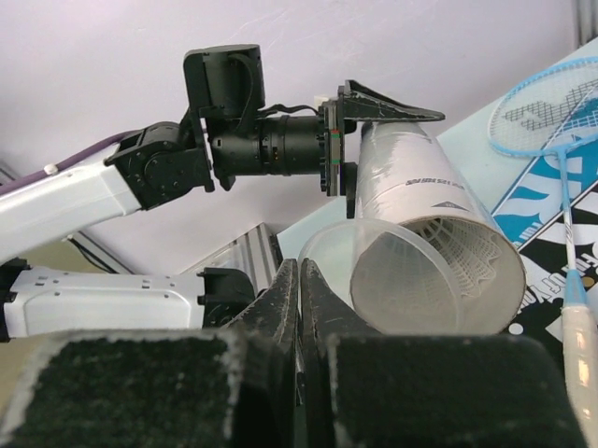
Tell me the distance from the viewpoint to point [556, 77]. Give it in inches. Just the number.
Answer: 24.0
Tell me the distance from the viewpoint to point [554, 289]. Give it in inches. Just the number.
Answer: 14.2
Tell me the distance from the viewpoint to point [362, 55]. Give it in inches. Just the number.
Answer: 24.9
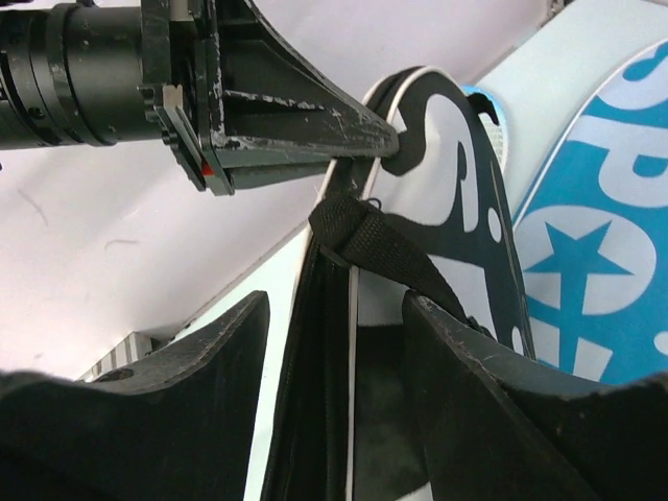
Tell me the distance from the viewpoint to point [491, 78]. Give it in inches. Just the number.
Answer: 18.4
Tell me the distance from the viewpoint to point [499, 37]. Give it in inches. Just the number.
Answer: 19.8
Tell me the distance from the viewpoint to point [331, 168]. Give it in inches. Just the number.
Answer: 7.2
